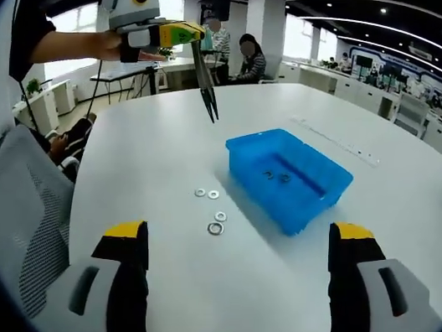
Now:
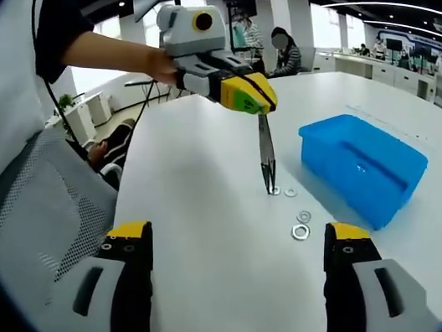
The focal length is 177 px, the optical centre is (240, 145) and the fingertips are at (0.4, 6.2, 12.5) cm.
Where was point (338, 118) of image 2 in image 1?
[270, 132]
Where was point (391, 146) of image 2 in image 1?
[317, 161]
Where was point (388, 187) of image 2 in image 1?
[309, 197]
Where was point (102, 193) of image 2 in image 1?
[62, 185]
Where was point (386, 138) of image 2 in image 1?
[312, 154]
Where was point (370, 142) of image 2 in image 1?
[298, 156]
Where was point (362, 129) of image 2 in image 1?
[292, 144]
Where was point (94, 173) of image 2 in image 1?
[55, 166]
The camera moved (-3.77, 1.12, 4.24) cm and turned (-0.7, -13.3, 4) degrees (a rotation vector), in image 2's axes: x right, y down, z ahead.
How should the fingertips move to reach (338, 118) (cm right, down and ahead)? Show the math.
Same point in image 1: (270, 132)
Lens distortion: too large to triangulate
Estimated depth ≈ 25.6 cm
Right of the camera ≈ 16.1 cm
Down from the camera ≈ -4.4 cm
Offset = (right, down, depth) − fingertips = (16.1, -4.4, 25.6) − (0.4, 6.2, 12.5) = (15.7, -10.6, 13.1) cm
Would the fingertips close on that exact spot? no
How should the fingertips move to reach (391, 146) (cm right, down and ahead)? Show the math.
Same point in image 1: (317, 161)
Lens distortion: too large to triangulate
Estimated depth ≈ 18.8 cm
Right of the camera ≈ 22.0 cm
Down from the camera ≈ 0.1 cm
Offset = (right, down, depth) − fingertips = (22.0, 0.1, 18.8) − (0.4, 6.2, 12.5) = (21.6, -6.1, 6.3) cm
Would the fingertips close on that exact spot? no
